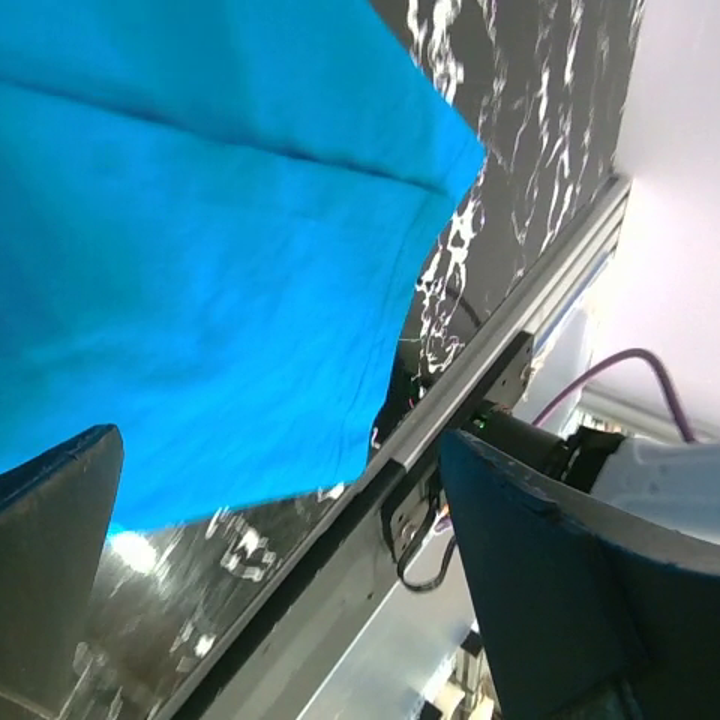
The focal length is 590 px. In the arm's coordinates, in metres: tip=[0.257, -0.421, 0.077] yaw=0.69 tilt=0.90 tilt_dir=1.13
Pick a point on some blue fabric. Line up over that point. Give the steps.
Blue fabric: at (153, 218)
Going straight down, the gripper lands at: (144, 367)
Offset right in the picture ≈ 0.008 m
Offset up in the picture ≈ 0.045 m
Picture right, in the arm's axes = (cos(yaw), sin(yaw)) = (cos(0.69), sin(0.69)) = (0.771, 0.637)
Picture up, in the arm's axes = (-sin(yaw), cos(yaw)) = (-0.637, 0.771)
Move = offset right · picture right + offset up · picture up = 0.008 · (0.771, 0.637) + 0.045 · (-0.637, 0.771) = (-0.022, 0.040) m
Target = tip + move = (0.257, -0.421) + (-0.022, 0.040) = (0.235, -0.381) m
Distance to move = √((-0.022)² + 0.040²) = 0.046 m
Already lined up (within 0.02 m)? 0.046 ≥ 0.02, so no
